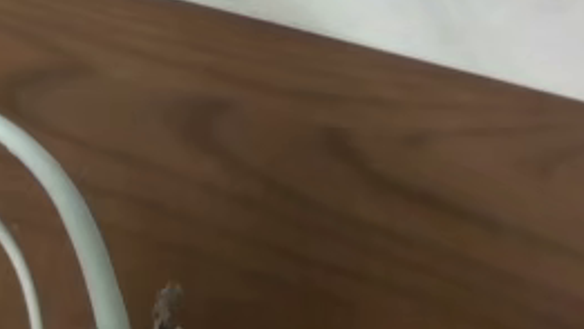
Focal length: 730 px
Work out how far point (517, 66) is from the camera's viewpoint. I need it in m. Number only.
0.445
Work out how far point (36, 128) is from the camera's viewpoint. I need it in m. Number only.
0.332
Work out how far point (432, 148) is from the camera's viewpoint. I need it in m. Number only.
0.406
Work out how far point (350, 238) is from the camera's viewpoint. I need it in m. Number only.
0.359
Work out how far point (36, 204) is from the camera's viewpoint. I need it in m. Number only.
0.312
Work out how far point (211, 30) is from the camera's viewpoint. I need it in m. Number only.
0.402
